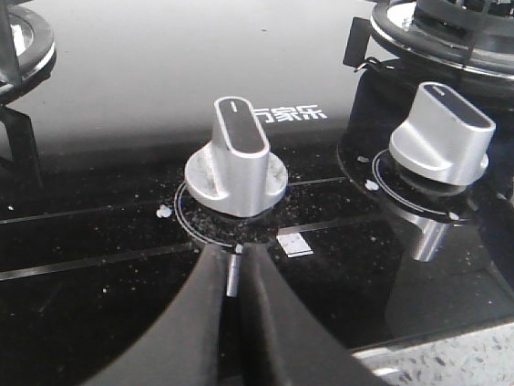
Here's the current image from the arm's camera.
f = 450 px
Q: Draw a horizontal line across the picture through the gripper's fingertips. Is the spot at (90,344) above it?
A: no
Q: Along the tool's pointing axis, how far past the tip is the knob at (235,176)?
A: about 5.5 centimeters
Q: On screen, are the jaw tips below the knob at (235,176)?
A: yes
